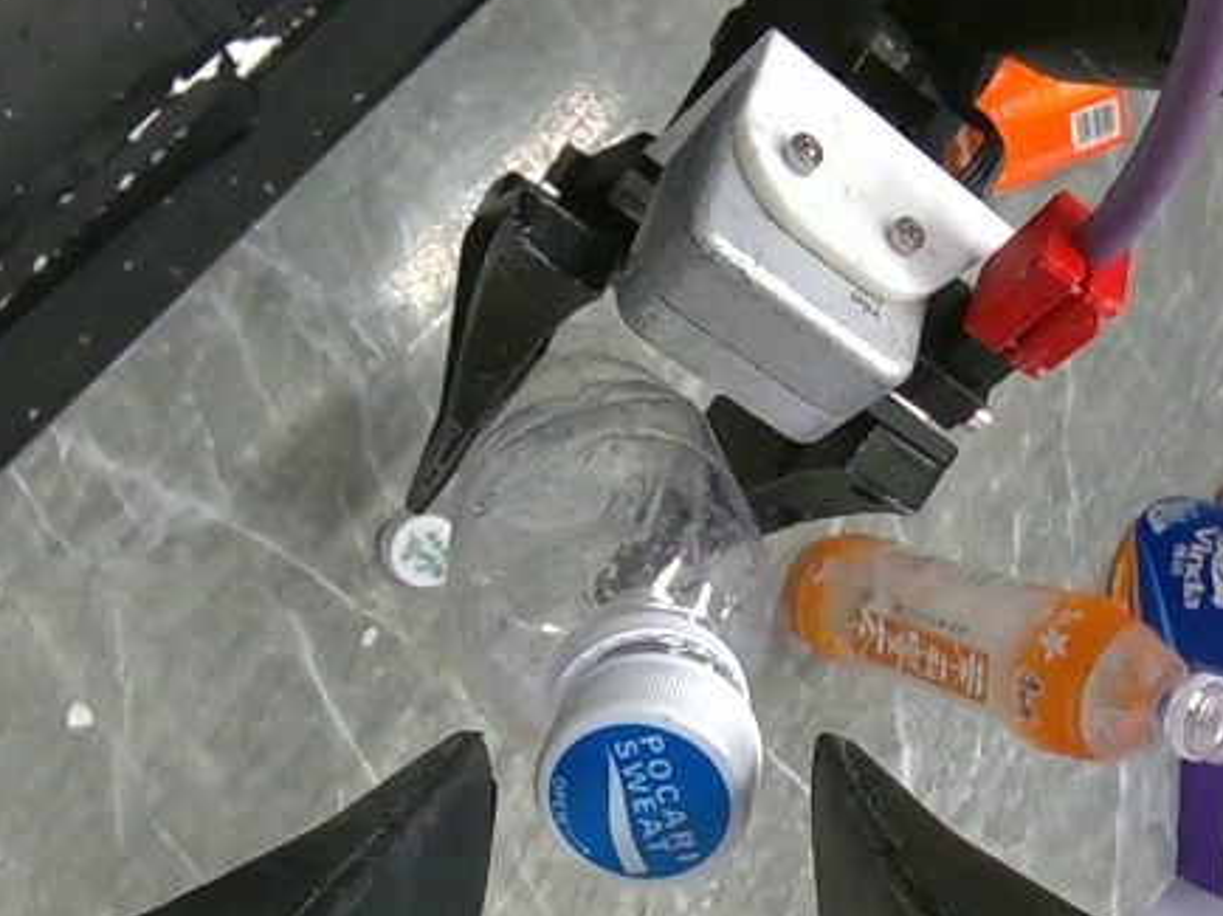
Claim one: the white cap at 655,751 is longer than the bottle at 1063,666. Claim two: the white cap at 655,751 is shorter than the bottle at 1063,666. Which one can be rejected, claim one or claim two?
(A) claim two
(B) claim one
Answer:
B
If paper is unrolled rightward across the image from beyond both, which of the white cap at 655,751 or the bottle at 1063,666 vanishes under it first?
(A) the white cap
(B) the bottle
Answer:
A
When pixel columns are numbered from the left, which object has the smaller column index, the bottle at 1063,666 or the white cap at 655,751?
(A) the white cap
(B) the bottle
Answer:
A
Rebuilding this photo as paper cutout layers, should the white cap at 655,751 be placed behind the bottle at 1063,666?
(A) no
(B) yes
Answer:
A
